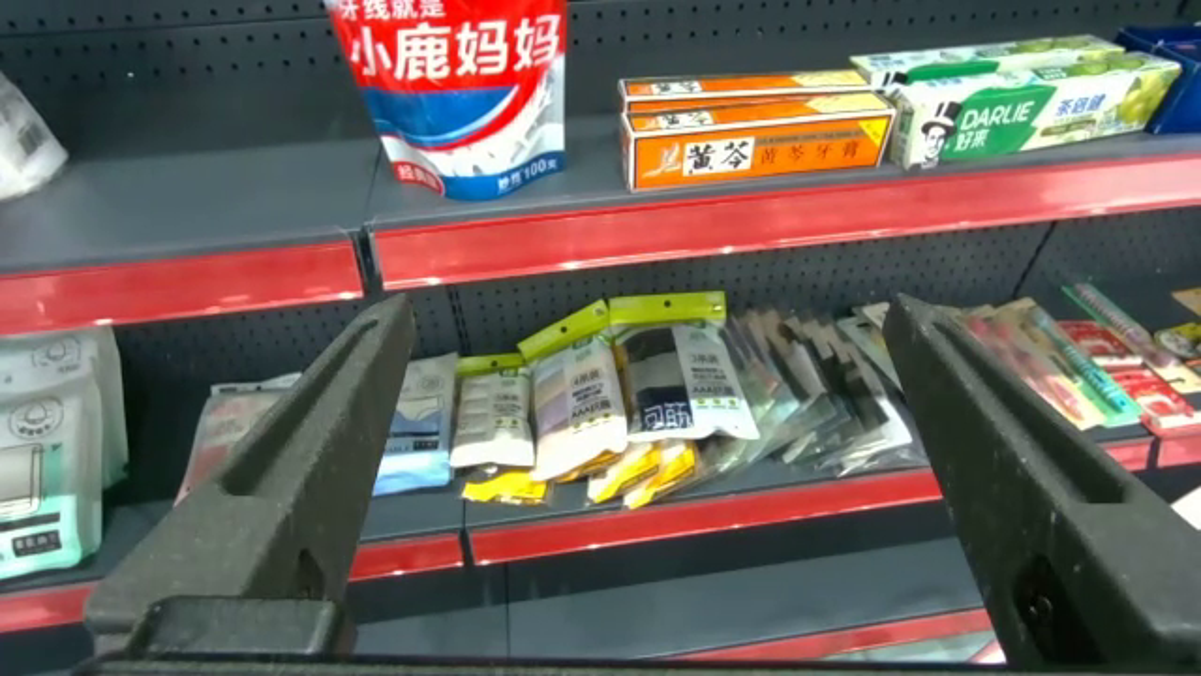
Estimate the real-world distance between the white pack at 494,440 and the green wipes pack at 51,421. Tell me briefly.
My estimate is 0.491 metres.
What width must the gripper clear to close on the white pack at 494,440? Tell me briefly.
The white pack at 494,440: about 0.086 metres.
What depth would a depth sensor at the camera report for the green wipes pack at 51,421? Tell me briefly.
It's roughly 0.709 metres from the lens.
